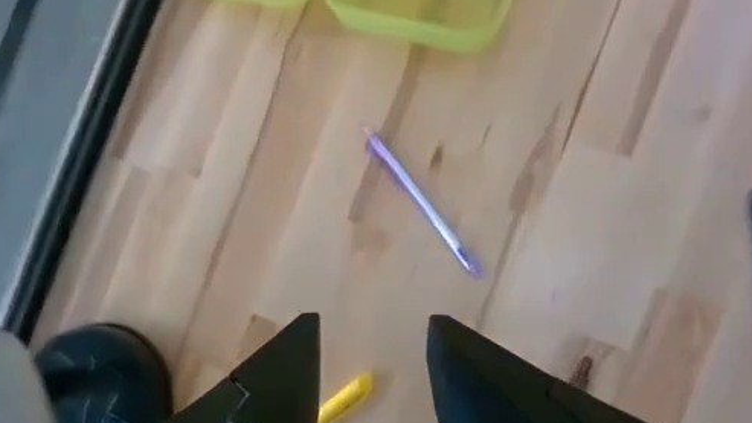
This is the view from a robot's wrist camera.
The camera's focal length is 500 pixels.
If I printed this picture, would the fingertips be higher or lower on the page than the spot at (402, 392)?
In the picture, the fingertips appear higher than the spot at (402, 392).

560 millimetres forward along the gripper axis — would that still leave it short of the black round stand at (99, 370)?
No.

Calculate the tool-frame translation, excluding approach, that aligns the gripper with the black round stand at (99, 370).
You'd move 192 millimetres left and 167 millimetres down.

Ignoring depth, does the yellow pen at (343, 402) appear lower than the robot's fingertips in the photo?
Yes.

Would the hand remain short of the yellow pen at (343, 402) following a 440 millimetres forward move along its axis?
No.

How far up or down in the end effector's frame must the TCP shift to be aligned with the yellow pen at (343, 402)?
Go 177 millimetres down.

